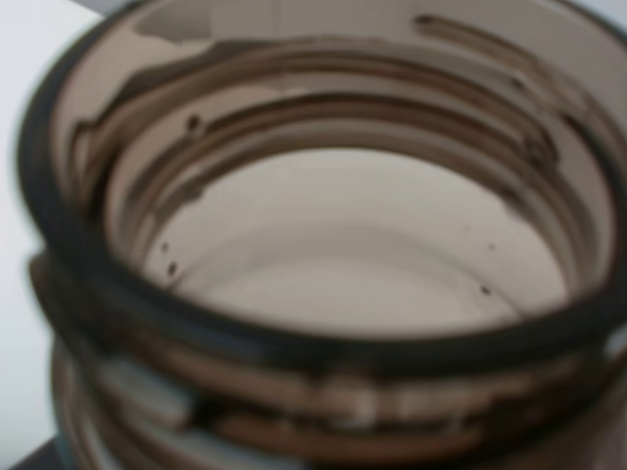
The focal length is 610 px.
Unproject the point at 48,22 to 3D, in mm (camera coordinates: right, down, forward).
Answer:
(-168, -134, 393)

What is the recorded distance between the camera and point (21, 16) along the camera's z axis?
1.282 ft

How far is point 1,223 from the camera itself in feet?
1.049

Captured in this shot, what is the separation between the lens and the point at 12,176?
0.334m

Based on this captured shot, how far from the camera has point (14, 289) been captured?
304mm

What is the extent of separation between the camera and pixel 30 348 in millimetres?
291

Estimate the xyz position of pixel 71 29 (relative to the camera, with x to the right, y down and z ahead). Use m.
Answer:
(-0.153, -0.130, 0.393)

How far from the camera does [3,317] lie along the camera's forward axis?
0.296 meters

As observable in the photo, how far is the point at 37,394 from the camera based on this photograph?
0.281 meters

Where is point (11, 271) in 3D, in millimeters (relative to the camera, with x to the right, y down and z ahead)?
(-150, 18, 308)

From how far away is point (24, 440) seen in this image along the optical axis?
27.0 centimetres

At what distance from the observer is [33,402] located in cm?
27.9
